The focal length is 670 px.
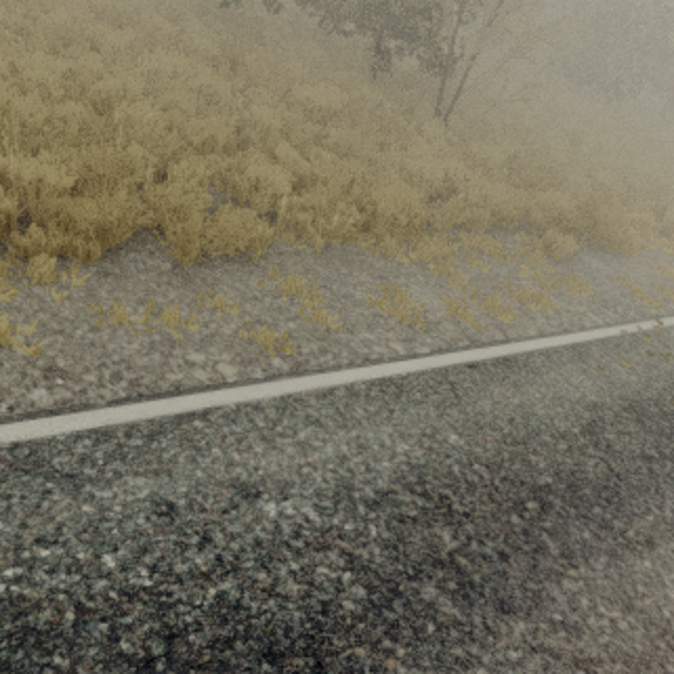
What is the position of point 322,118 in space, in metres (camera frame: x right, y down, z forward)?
(-0.31, -3.82, 12.23)

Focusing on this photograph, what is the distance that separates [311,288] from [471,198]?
17.0 ft

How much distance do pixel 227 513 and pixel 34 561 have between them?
1101mm

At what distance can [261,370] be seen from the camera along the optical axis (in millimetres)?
5412

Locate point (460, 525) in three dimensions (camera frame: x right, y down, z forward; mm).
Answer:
(814, 1276, 4480)

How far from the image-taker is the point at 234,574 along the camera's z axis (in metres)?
3.46

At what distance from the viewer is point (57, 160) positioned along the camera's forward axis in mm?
6178

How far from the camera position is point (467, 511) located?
15.2ft

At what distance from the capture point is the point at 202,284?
624 cm

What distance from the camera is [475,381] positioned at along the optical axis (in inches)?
249

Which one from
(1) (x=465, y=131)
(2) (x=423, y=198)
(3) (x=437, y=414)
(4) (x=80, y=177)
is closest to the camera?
(3) (x=437, y=414)

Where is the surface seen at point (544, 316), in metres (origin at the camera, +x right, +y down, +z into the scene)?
(2.60, -0.23, 8.76)

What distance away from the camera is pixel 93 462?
12.4 ft

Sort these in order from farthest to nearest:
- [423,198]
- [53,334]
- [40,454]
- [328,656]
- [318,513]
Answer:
[423,198] → [53,334] → [318,513] → [40,454] → [328,656]

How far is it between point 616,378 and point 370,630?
5.04 metres

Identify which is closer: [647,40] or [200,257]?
[200,257]

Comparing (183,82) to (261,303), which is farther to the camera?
(183,82)

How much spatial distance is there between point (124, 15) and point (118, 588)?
11962 mm

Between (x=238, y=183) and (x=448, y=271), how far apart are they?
2821 mm

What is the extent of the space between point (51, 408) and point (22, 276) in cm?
162

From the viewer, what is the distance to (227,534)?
12.1 ft

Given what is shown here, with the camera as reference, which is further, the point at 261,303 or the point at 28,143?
the point at 28,143

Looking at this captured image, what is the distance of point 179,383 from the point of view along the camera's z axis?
4887 millimetres
